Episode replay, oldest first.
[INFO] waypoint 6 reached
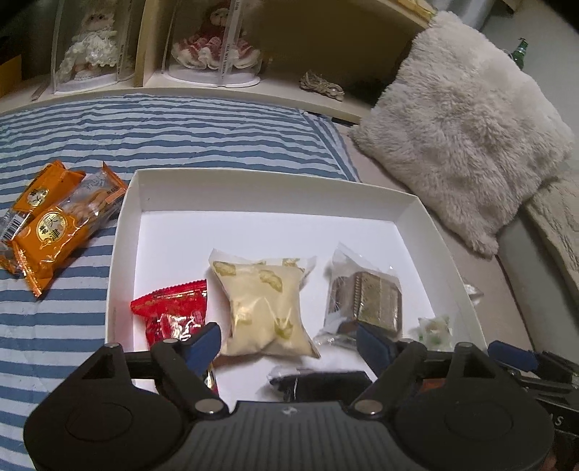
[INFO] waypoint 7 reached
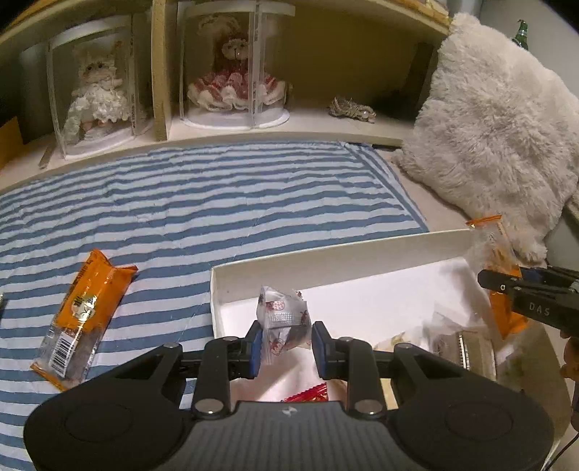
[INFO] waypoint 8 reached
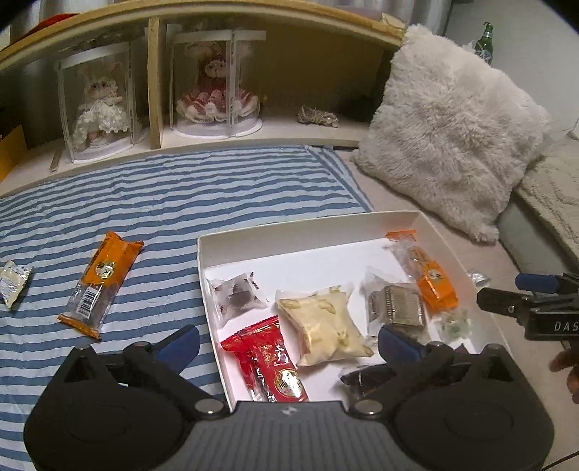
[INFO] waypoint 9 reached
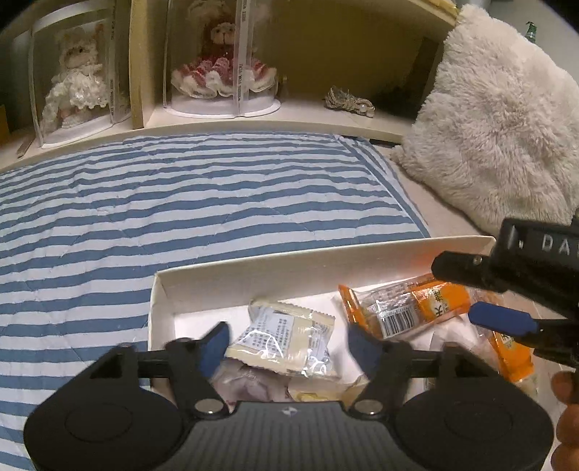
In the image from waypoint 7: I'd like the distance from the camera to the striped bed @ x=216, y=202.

Maybe 28.2 cm.

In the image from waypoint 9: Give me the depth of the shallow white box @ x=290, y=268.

I'd say 17.8 cm.

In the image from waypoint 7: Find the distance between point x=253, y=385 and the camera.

Maybe 18.5 cm.

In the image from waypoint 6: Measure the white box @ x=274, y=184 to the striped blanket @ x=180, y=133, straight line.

Close to 15.7 cm.

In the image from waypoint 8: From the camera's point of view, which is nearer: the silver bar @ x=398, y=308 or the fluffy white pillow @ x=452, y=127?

I'd say the silver bar.

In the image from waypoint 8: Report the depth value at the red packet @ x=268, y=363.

22.5 cm or so.

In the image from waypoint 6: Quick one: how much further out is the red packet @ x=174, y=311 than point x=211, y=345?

Close to 4.8 cm.

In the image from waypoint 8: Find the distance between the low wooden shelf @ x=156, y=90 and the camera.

About 34.3 cm.

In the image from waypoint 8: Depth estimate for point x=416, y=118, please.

Maybe 40.5 cm.

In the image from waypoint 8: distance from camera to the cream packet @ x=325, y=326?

Depth: 24.9 cm.

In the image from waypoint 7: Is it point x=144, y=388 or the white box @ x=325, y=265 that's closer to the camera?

Looks like point x=144, y=388.

